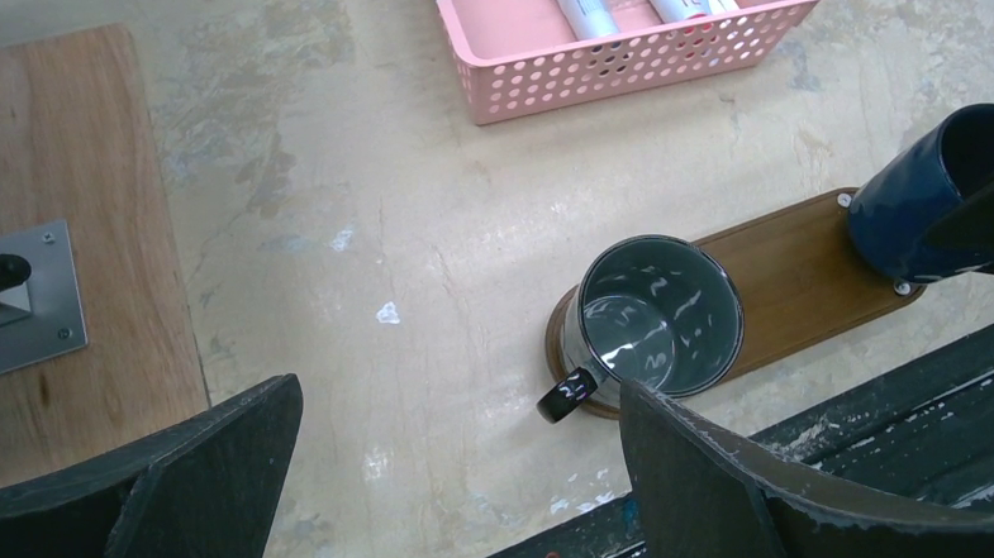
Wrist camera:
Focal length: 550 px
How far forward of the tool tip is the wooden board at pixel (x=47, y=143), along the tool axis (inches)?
11.2 in
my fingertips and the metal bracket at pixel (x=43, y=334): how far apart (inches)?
14.4 in
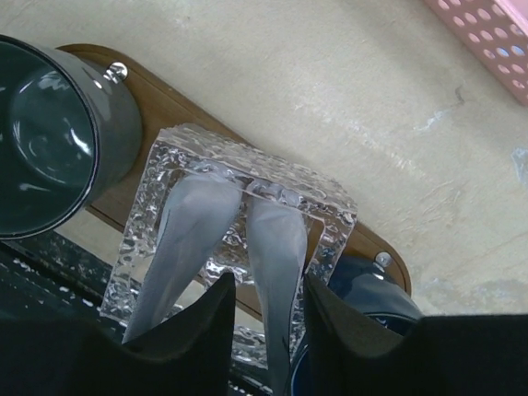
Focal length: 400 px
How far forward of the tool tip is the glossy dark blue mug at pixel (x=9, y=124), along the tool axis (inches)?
4.6 in
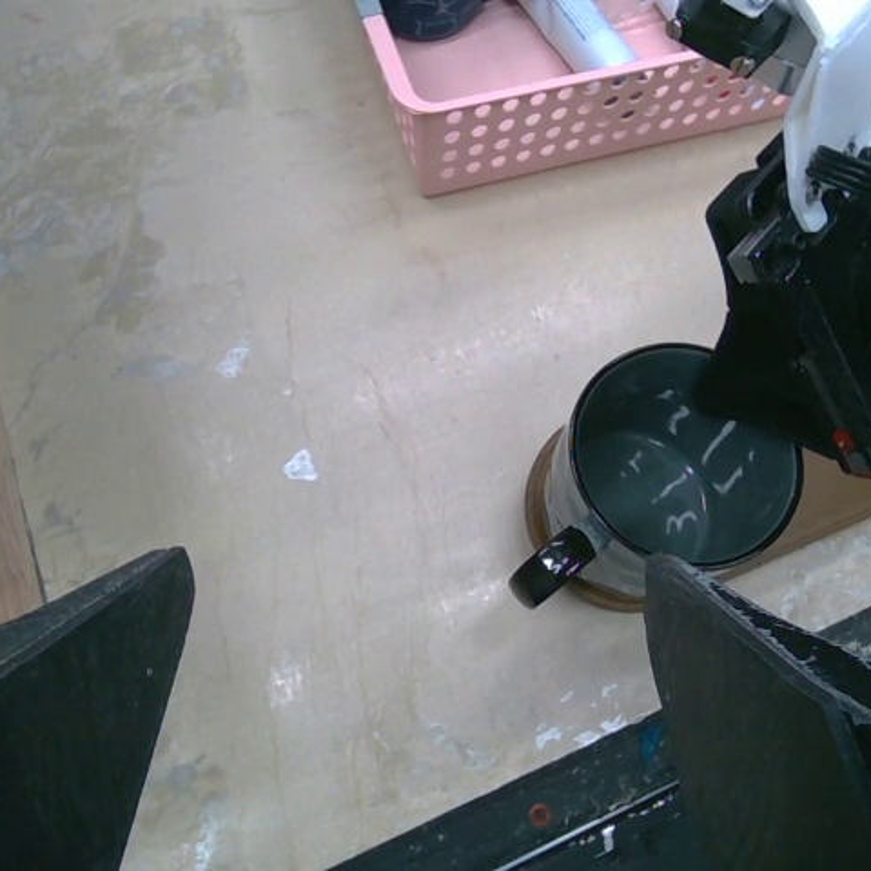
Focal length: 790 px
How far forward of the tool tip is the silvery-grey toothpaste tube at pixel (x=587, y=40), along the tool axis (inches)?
15.7 in
